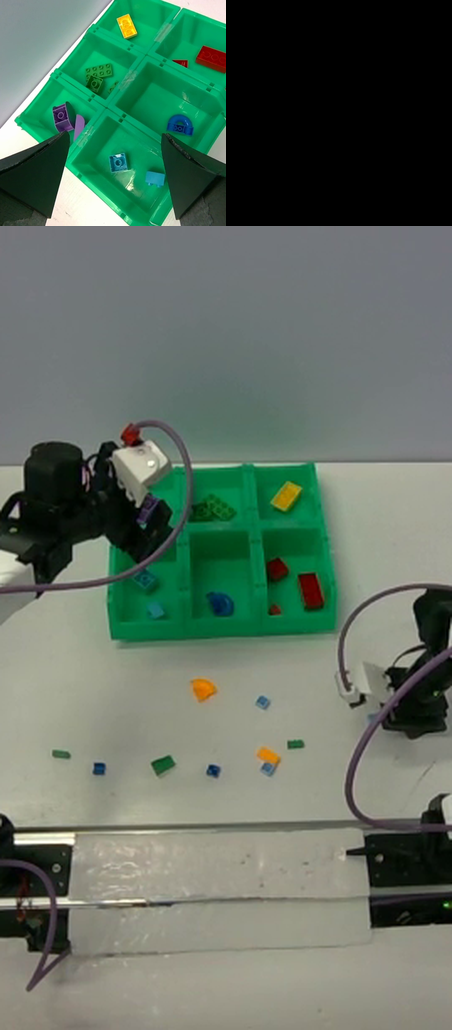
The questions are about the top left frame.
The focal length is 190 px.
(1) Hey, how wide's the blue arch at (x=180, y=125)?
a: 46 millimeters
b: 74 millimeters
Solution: a
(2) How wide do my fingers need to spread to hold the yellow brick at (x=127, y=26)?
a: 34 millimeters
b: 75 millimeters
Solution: a
